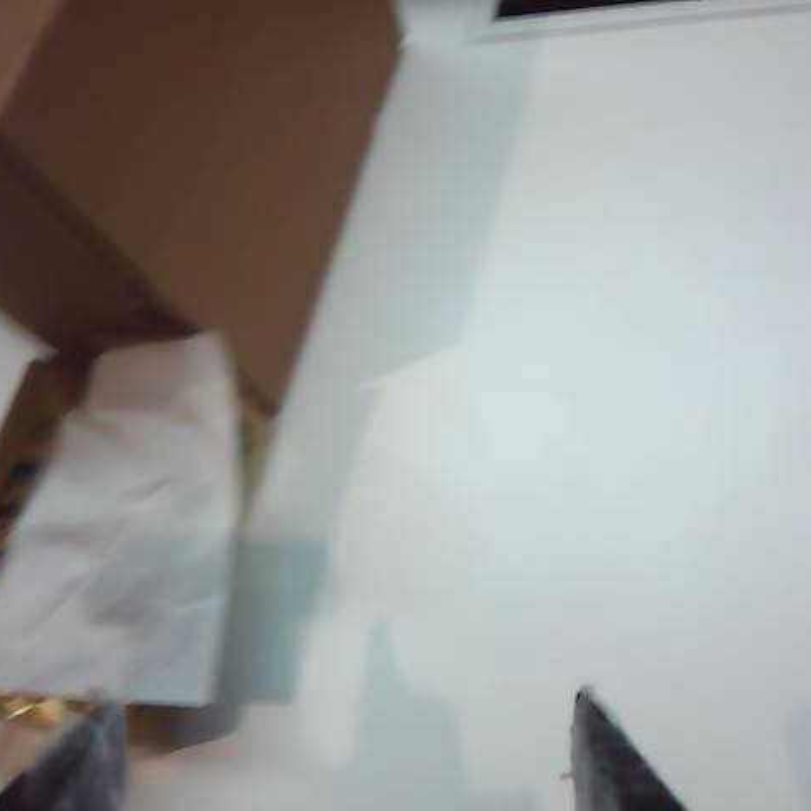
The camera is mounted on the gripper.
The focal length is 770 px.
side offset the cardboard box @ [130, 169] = Left: 3 inches.
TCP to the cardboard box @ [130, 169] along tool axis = 7 inches.
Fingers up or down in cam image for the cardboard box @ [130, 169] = Up.
